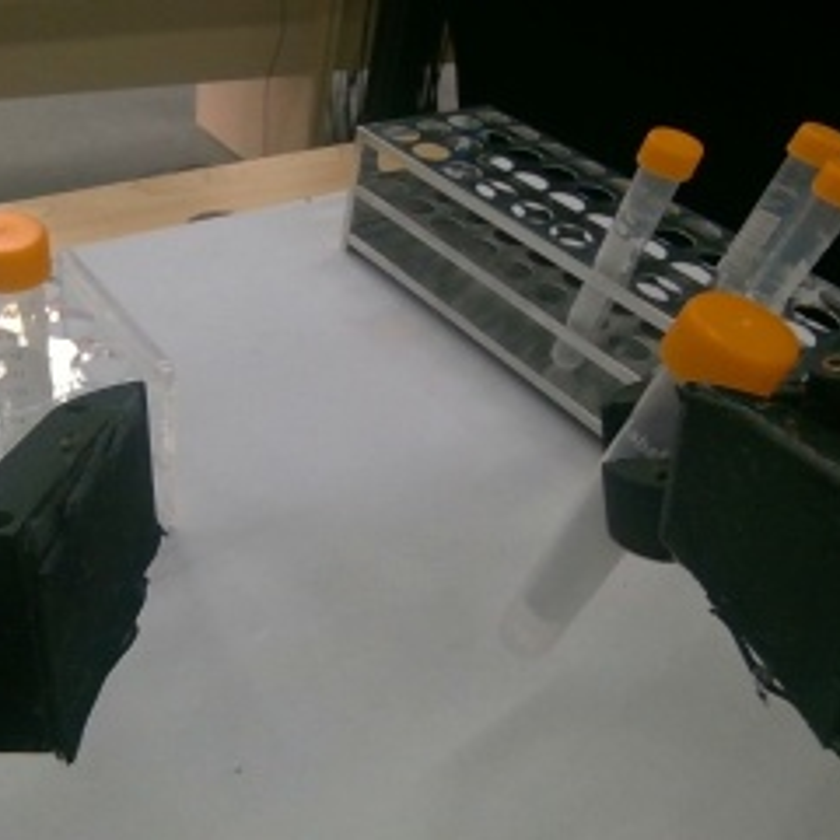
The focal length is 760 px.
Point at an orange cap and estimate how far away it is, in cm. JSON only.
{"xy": [733, 348], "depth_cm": 13.0}
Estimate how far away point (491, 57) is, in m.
1.41
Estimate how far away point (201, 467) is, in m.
0.30
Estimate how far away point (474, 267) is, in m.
0.37
